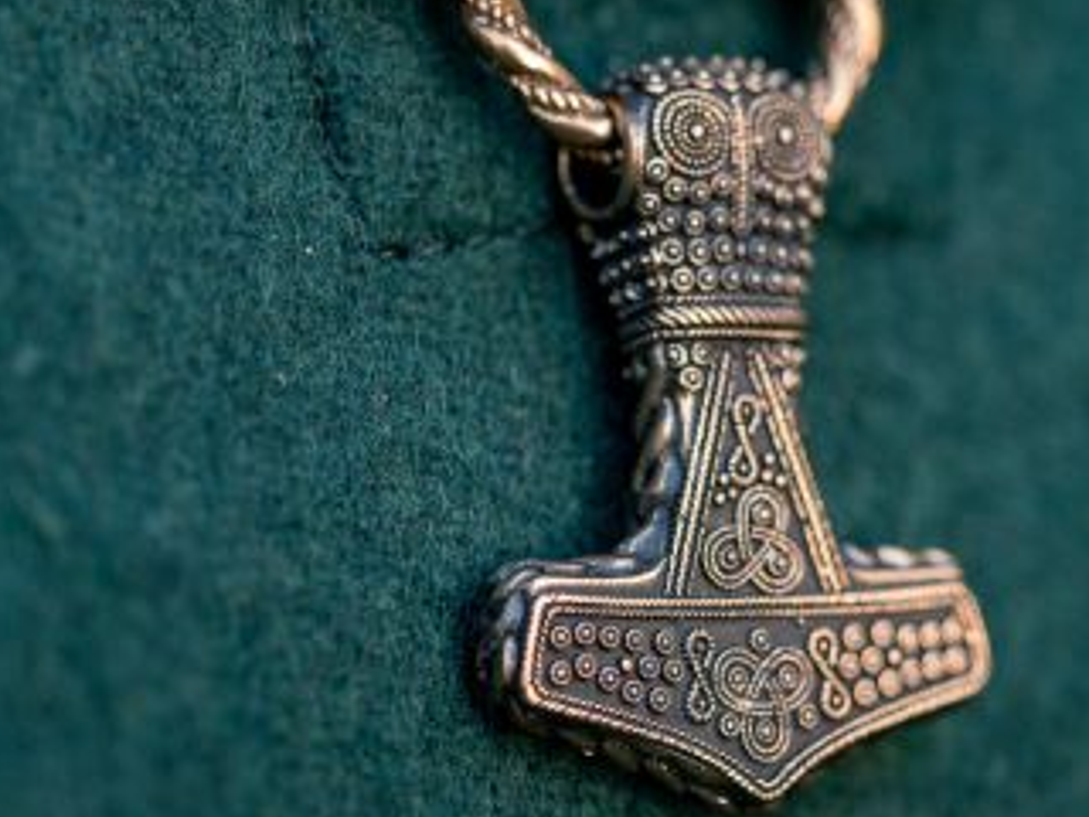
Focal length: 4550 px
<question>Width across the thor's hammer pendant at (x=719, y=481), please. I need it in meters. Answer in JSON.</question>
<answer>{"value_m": 0.026}</answer>
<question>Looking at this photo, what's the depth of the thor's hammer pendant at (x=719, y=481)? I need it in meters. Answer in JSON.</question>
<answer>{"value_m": 0.253}</answer>
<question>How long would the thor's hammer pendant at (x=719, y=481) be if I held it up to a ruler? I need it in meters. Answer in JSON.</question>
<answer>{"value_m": 0.041}</answer>
